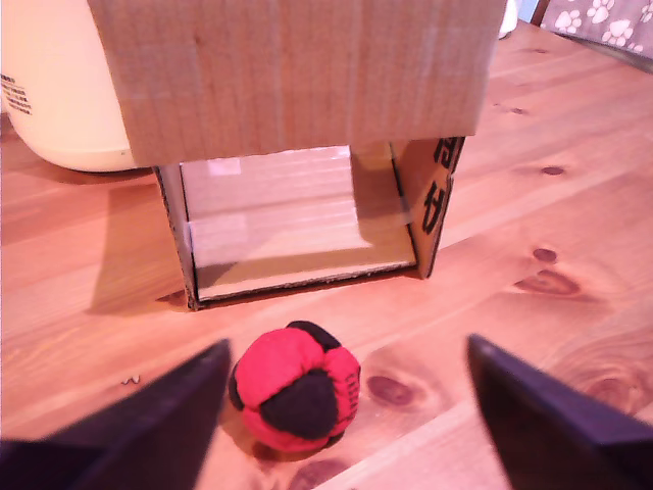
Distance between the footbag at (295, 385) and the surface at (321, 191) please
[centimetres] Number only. 13.8
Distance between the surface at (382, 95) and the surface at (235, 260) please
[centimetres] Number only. 13.0
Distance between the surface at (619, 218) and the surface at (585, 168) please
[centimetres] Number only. 6.4
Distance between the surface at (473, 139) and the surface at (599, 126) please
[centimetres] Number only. 12.8
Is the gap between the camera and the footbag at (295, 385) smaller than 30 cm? yes
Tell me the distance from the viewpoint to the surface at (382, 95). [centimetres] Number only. 19.8
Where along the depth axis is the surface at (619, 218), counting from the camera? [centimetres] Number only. 34.0
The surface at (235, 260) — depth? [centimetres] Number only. 27.2
